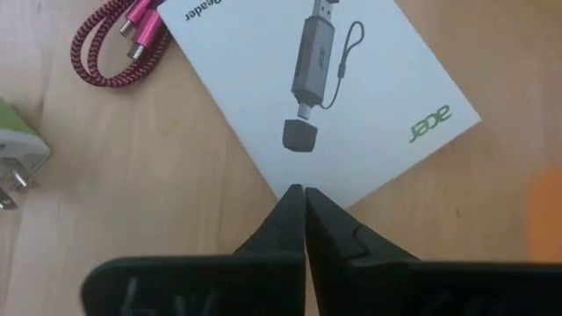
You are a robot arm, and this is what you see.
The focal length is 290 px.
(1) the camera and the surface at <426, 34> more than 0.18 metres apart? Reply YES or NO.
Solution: NO.
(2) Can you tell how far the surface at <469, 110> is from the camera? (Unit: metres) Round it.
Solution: 0.12 metres.
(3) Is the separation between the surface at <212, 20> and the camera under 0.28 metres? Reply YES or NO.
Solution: YES.
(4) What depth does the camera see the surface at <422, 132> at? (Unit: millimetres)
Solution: 118 millimetres.
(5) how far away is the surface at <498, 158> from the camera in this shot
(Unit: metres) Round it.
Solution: 0.12 metres.
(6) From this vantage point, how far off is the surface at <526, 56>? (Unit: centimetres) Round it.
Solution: 13 centimetres.
